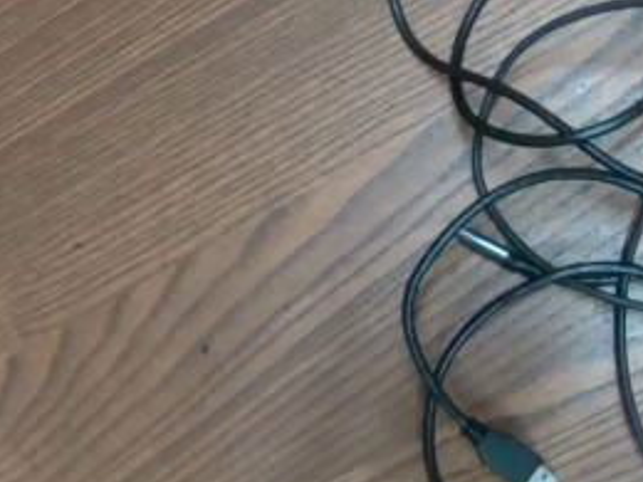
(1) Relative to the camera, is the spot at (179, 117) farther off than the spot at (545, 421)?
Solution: yes
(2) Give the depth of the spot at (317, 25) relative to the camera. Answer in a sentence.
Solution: The range from the camera to the spot at (317, 25) is 0.369 m.
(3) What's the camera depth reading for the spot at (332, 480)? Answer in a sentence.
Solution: The depth of the spot at (332, 480) is 0.348 m.
